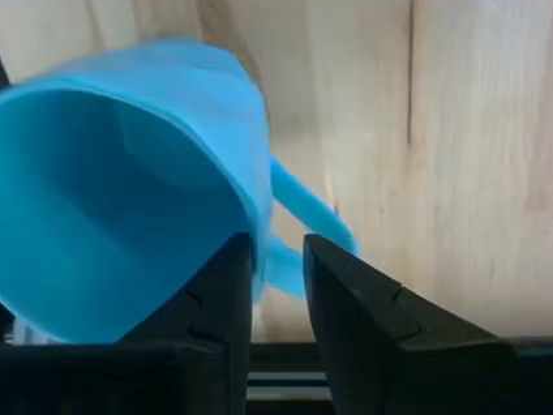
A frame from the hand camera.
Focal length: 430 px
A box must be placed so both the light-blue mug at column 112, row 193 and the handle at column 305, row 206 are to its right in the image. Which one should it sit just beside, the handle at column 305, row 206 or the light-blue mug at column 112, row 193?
the light-blue mug

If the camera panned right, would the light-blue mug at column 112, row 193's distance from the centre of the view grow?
yes

